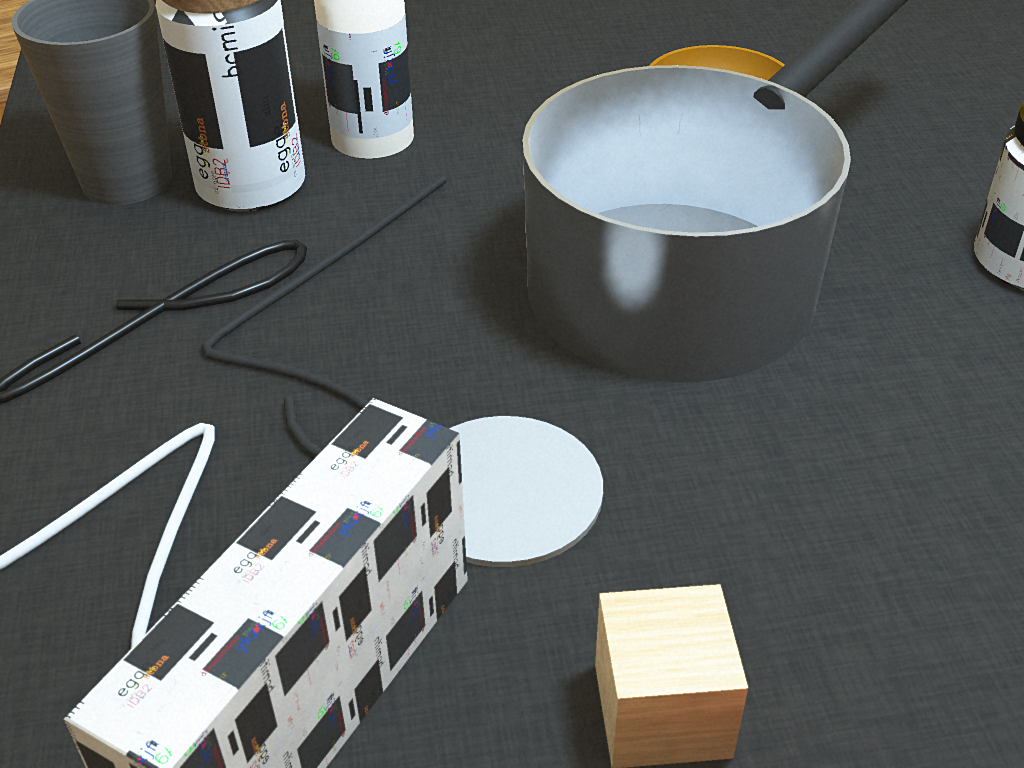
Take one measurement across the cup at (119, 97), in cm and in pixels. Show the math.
Physical span: about 6.8 cm
Edges: (46, 105), (163, 93)
Span in pixels = sqrt((163 - 46)^2 + (105 - 93)^2) = 118 px
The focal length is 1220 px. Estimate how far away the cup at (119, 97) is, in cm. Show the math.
Distance from the camera = focal length * physical span / span in pixels = 1220 * 6.8 / 118 = 70.3 cm
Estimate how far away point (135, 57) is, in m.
0.707
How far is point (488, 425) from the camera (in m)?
0.610
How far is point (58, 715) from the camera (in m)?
0.493
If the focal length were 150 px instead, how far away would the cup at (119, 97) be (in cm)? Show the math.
Distance from the camera = focal length * physical span / span in pixels = 150 * 6.8 / 118 = 8.6 cm
